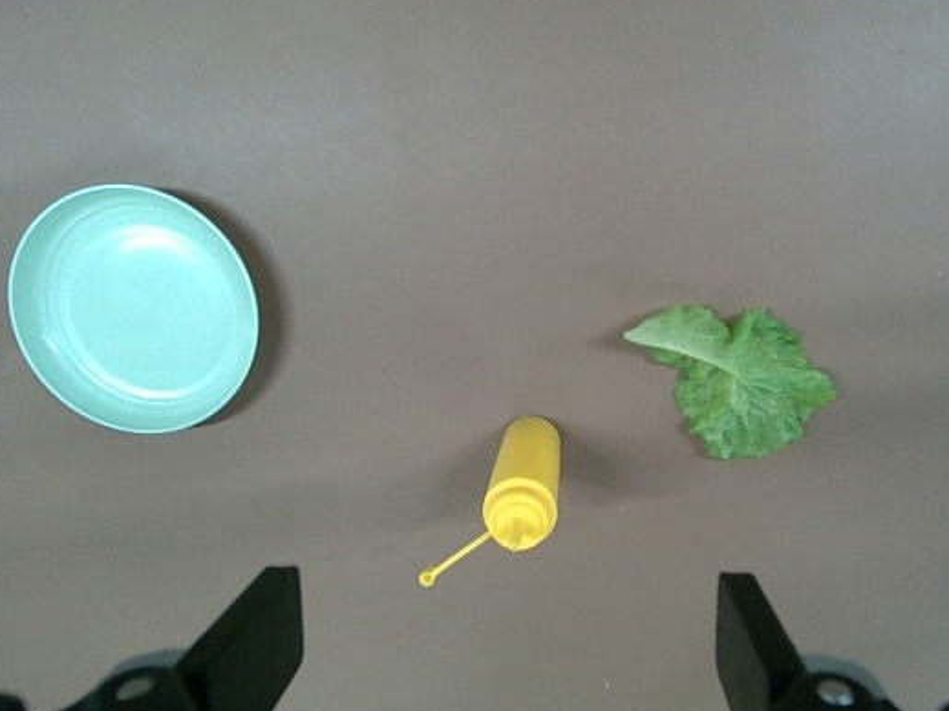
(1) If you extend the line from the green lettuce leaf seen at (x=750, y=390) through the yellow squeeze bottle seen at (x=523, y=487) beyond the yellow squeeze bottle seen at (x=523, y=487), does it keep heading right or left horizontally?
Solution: left
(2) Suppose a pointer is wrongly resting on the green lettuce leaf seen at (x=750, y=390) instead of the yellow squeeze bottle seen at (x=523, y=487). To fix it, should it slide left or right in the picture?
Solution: left
